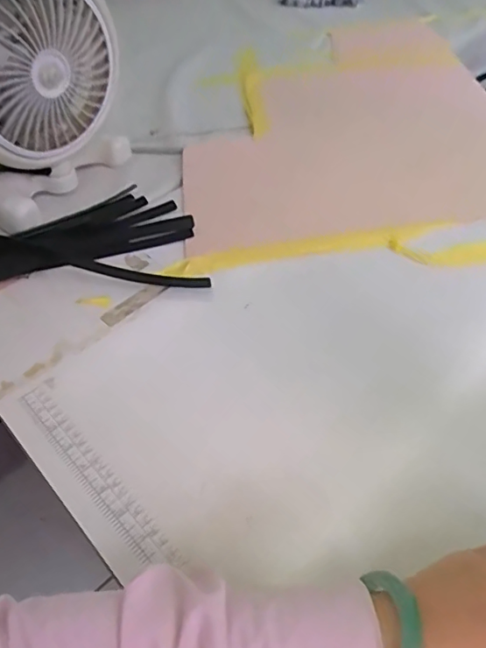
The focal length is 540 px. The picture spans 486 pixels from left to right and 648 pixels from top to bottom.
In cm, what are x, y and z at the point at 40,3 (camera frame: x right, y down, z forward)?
(-22.0, -34.6, 59.2)

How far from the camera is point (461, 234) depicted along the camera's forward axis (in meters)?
0.565

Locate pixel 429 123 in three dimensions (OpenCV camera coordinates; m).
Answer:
(0.263, -0.282, 0.791)

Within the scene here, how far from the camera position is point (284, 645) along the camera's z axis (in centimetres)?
25.9

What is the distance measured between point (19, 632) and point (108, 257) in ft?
1.331

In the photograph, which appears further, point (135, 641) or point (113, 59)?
point (113, 59)

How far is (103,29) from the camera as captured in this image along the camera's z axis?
0.642 metres

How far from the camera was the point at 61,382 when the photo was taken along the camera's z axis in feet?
1.539

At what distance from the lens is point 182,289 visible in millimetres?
534

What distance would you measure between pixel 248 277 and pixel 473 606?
1.115 ft

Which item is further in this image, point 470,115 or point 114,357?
point 470,115

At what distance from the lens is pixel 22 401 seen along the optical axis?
448 millimetres

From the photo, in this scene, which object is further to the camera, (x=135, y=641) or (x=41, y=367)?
(x=41, y=367)

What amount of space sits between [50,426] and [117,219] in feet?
0.948

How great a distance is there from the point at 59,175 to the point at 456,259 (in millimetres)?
491

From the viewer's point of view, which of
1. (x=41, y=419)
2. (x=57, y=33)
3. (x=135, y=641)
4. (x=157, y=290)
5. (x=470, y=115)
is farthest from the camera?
(x=470, y=115)

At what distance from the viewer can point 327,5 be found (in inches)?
48.76

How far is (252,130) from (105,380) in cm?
46.5

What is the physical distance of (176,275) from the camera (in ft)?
1.821

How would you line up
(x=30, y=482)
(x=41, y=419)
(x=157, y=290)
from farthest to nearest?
(x=30, y=482), (x=157, y=290), (x=41, y=419)

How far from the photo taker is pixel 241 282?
52.7 cm

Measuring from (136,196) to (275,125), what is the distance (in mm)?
258

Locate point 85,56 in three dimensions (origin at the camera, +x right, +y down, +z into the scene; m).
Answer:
(-0.189, -0.318, 0.653)
